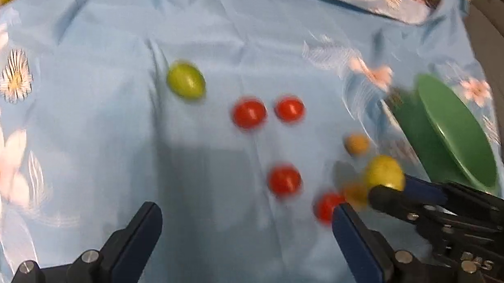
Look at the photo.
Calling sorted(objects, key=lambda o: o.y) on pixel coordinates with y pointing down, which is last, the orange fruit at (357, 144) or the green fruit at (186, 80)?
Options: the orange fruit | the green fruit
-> the orange fruit
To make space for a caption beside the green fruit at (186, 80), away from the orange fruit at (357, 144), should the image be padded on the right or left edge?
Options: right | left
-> left
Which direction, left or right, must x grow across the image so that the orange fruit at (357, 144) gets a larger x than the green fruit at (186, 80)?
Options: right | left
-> right
